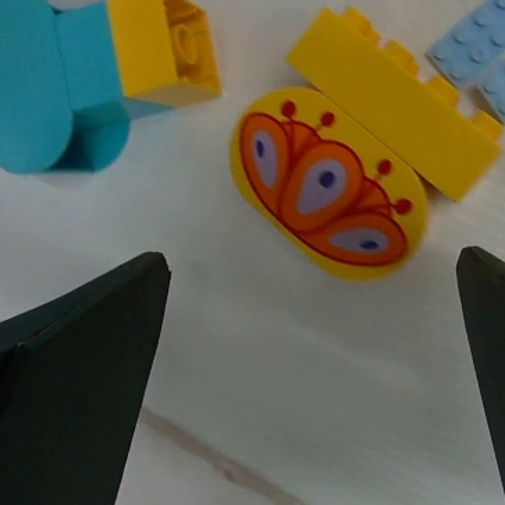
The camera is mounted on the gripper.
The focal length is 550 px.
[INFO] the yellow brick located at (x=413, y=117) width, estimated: 1.9 cm.
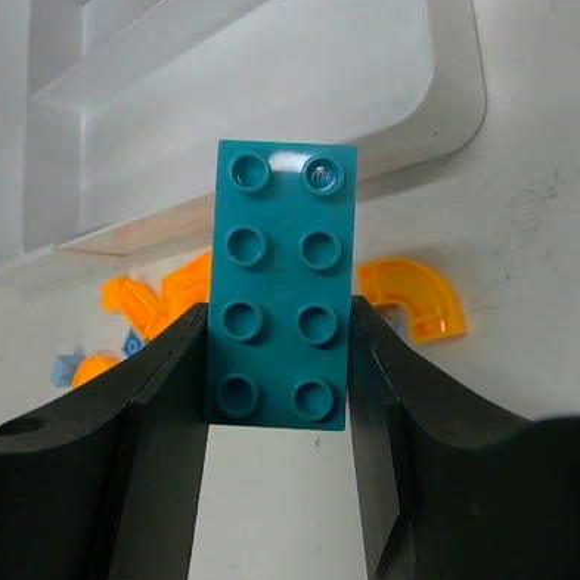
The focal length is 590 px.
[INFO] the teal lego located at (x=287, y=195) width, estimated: 3.0 cm.
